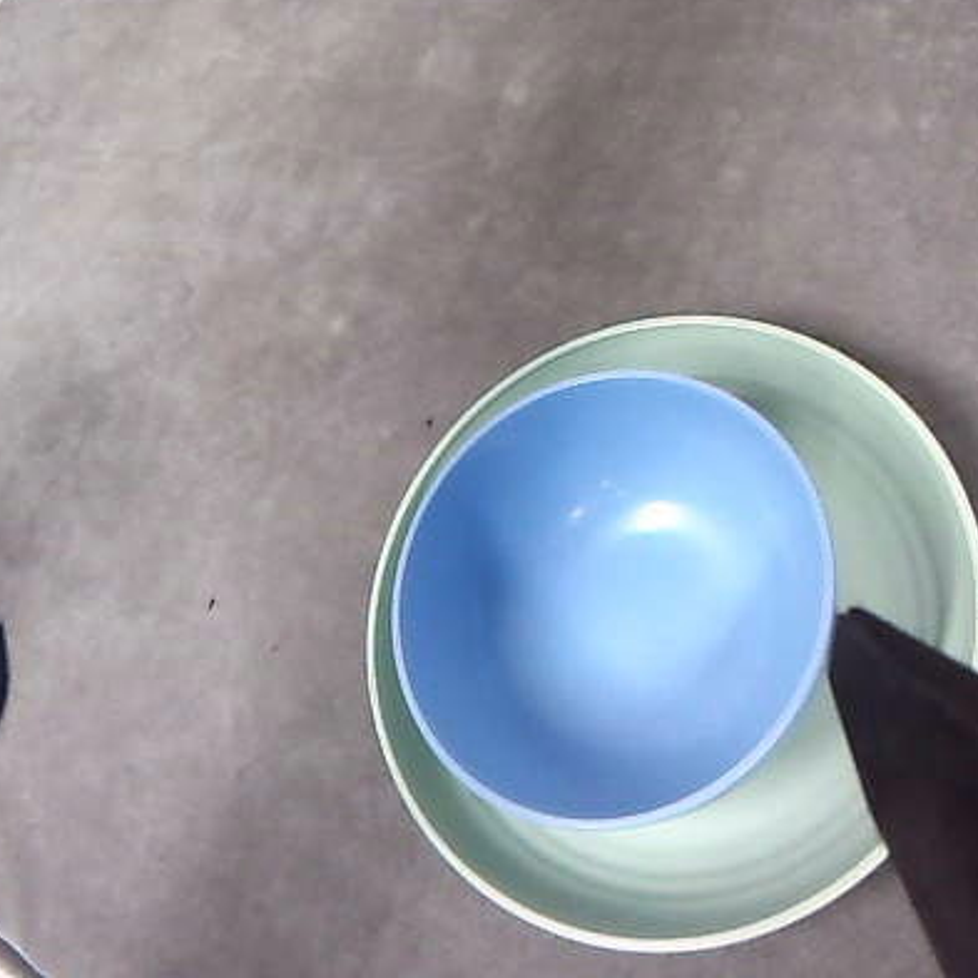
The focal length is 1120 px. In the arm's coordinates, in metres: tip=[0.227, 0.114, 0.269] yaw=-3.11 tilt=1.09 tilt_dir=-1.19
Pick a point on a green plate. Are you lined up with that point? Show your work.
Green plate: pixel (750, 864)
Where the gripper would land, going straight down: (928, 961)
Error right in the image ≈ -0.043 m
Error up in the image ≈ 0.028 m
Image right, in the arm's axes = (cos(yaw), sin(yaw)) = (cos(-3.11), sin(-3.11)) = (-1.000, -0.032)
Image up, in the arm's axes = (-sin(yaw), cos(yaw)) = (0.032, -1.000)
Move = error right × image right + error up × image up = -0.043 × (-1.000, -0.032) + 0.028 × (0.032, -1.000) = (0.044, -0.027) m
Target = tip + move = (0.227, 0.114) + (0.044, -0.027) = (0.271, 0.087) m
Distance to move = √(0.044² + (-0.027)²) = 0.052 m
Lined up (within 0.02 m)? 0.052 ≥ 0.02, so no
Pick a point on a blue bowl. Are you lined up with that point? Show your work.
Blue bowl: pixel (615, 586)
Where the gripper would land, going straight down: (928, 961)
Error right in the image ≈ -0.070 m
Error up in the image ≈ 0.117 m
Image right, in the arm's axes = (cos(yaw), sin(yaw)) = (cos(-3.11), sin(-3.11)) = (-1.000, -0.032)
Image up, in the arm's axes = (-sin(yaw), cos(yaw)) = (0.032, -1.000)
Move = error right × image right + error up × image up = -0.070 × (-1.000, -0.032) + 0.117 × (0.032, -1.000) = (0.074, -0.115) m
Target = tip + move = (0.227, 0.114) + (0.074, -0.115) = (0.301, -0.001) m
Distance to move = √(0.074² + (-0.115)²) = 0.137 m
Lined up (within 0.02 m)? 0.137 ≥ 0.02, so no
